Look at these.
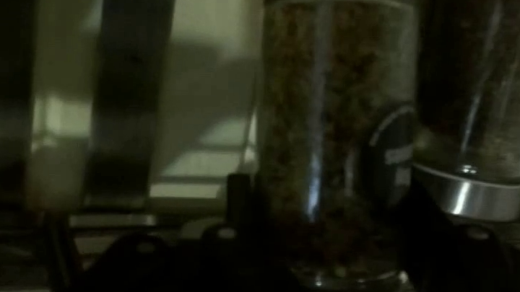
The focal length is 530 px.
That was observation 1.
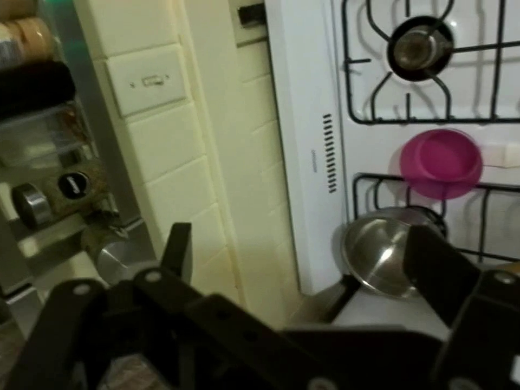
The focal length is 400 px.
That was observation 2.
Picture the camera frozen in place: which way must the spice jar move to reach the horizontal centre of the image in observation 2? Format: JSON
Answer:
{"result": "right"}
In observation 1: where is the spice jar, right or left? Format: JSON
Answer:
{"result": "right"}
